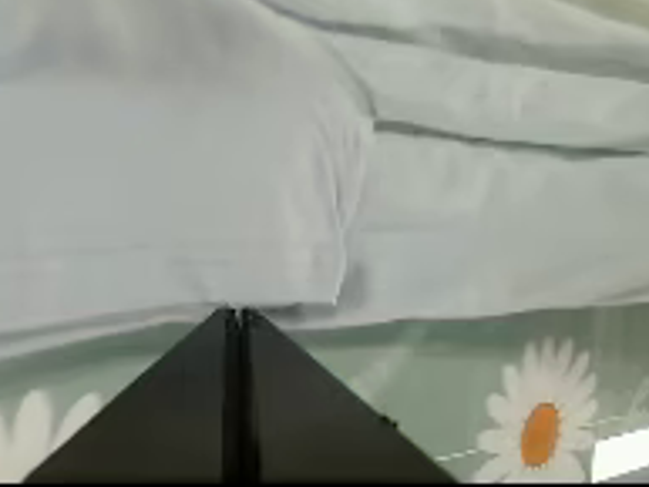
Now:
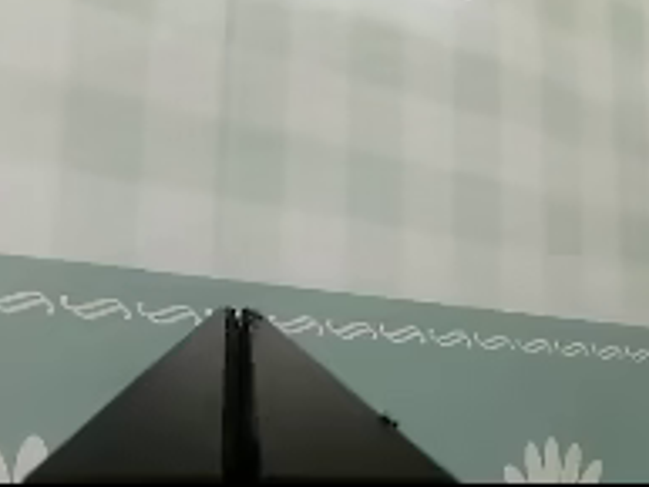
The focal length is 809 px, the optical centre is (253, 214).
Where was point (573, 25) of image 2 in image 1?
out of view
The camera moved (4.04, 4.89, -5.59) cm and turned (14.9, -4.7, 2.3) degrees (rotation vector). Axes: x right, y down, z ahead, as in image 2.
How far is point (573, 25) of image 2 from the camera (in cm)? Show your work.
Same point in image 1: out of view, so can't triangulate
Depth ≈ 54.5 cm
